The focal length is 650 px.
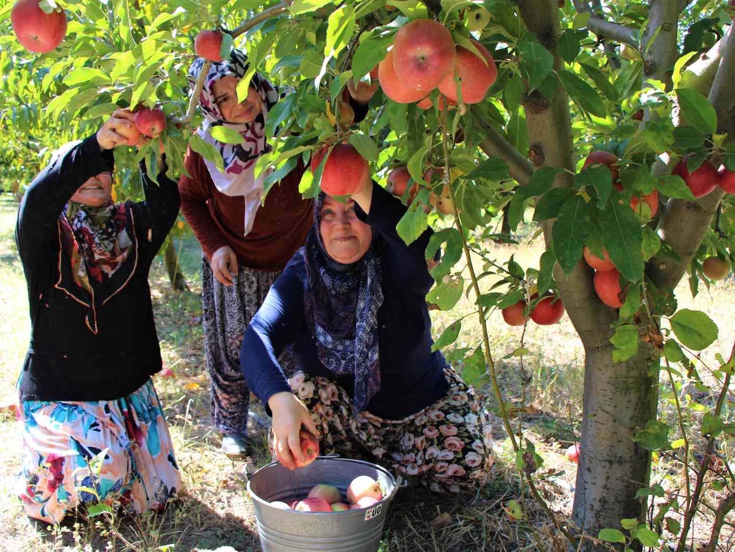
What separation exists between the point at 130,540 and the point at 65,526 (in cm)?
27

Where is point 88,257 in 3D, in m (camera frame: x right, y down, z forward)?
(-1.00, -0.07, 2.33)

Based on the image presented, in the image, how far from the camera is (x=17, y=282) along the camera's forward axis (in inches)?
275

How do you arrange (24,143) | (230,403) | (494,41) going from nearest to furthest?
(494,41)
(230,403)
(24,143)

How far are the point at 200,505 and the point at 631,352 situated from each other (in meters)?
1.74

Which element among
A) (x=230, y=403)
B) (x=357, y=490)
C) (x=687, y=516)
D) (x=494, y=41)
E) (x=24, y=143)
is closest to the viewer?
(x=494, y=41)

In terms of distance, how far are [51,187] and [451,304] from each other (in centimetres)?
144

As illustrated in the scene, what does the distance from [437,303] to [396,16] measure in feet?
1.94

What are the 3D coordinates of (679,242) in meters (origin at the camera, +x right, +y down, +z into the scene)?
(0.66, -0.07, 1.38)

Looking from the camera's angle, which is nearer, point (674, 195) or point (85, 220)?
point (674, 195)

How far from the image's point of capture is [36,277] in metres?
2.25

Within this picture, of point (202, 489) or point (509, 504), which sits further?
point (202, 489)

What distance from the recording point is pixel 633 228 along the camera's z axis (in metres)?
1.02

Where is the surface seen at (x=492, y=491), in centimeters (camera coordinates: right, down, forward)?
(45, 78, 237)

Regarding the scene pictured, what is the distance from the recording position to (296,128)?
1455 mm

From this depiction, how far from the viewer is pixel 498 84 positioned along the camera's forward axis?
1.12 m

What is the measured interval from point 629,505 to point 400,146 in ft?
3.33

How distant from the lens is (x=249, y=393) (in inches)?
122

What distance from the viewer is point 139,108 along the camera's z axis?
1.73 metres

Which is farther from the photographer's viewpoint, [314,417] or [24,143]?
[24,143]

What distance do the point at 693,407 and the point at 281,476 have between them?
3.83ft

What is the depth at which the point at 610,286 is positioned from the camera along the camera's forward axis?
4.42ft

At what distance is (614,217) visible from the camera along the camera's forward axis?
3.43 feet
